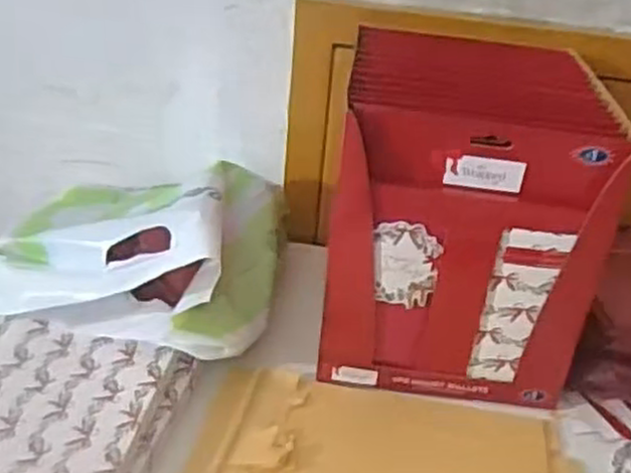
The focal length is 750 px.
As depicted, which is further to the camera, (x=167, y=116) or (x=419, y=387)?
(x=167, y=116)

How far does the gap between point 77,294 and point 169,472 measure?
0.14 metres

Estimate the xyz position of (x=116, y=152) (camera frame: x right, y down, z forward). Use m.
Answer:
(-0.219, -0.092, 0.831)

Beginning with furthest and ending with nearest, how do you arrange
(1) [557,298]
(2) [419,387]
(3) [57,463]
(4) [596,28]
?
(4) [596,28] → (2) [419,387] → (1) [557,298] → (3) [57,463]

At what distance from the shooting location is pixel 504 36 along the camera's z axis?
0.70 meters

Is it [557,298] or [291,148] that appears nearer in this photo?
[557,298]

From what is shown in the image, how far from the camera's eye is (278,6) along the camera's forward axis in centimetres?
74.8

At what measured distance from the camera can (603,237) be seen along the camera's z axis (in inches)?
20.65

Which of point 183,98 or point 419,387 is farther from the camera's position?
point 183,98

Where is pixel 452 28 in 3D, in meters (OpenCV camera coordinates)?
(0.130, -0.197, 0.706)

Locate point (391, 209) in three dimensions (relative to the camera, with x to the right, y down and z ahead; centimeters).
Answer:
(5.5, -1.9, 53.6)

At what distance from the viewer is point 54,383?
0.56 meters

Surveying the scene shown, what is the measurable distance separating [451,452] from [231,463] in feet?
0.53

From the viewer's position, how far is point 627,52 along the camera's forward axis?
70.7cm

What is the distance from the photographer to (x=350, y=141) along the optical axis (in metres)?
0.52

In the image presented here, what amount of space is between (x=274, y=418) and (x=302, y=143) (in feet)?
1.02

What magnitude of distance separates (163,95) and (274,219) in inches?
7.93

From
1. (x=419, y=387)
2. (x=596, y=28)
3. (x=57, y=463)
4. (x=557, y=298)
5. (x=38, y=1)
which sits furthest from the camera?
(x=38, y=1)

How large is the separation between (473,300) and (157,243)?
0.25m

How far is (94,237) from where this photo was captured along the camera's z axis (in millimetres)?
639

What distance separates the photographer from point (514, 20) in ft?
2.35

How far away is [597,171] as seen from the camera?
1.691 feet

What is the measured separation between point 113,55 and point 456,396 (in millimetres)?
495
